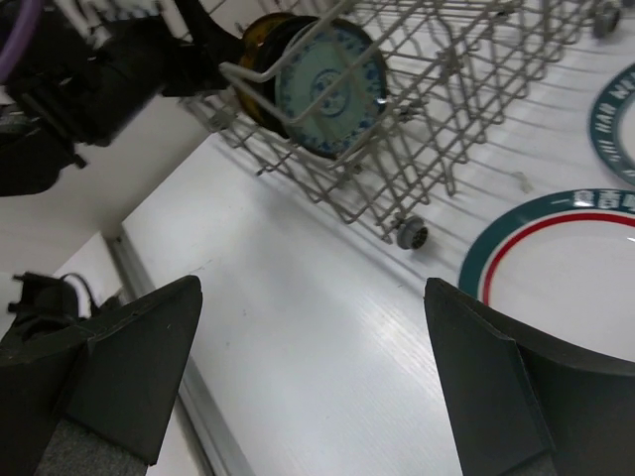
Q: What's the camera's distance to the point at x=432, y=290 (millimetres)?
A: 140 millimeters
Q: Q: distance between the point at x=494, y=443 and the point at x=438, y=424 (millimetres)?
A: 250 millimeters
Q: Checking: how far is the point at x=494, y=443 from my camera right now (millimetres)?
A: 87 millimeters
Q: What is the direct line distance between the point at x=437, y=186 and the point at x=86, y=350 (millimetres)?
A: 402 millimeters
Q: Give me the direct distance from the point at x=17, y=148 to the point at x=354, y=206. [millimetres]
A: 325 millimeters
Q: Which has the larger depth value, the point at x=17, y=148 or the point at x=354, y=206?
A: the point at x=354, y=206
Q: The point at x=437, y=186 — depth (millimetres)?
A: 434 millimeters
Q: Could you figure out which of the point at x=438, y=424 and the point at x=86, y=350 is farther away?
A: the point at x=438, y=424
